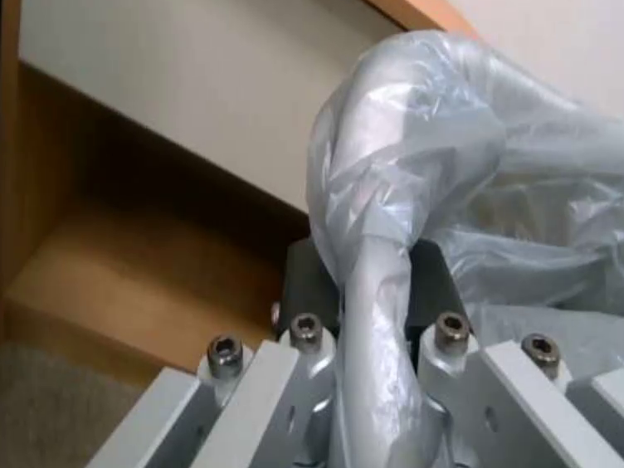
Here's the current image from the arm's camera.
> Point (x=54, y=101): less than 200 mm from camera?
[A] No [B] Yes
[A]
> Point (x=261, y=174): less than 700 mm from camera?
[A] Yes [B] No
[A]
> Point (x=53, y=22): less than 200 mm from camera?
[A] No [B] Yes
[A]
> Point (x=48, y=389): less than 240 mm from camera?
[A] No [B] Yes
[A]
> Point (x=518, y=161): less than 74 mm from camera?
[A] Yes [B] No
[B]
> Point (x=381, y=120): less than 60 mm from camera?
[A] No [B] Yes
[A]
